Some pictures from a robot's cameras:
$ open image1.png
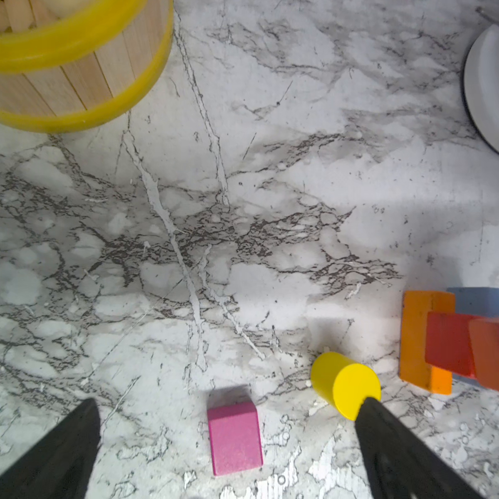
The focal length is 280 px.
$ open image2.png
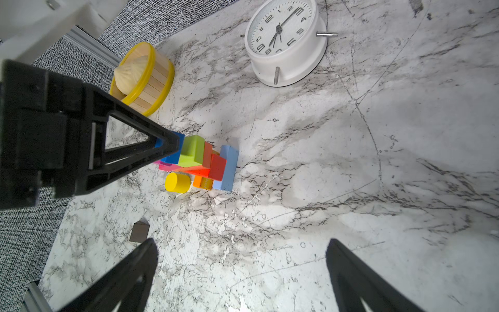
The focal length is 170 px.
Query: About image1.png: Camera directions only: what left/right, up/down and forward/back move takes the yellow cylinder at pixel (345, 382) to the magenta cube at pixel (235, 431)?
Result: 0.063 metres left, 0.029 metres down and 0.005 metres forward
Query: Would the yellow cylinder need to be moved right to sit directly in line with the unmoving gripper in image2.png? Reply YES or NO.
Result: YES
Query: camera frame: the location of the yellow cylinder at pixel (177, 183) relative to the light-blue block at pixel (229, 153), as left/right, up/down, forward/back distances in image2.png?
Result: 0.086 metres left, 0.046 metres down and 0.031 metres forward
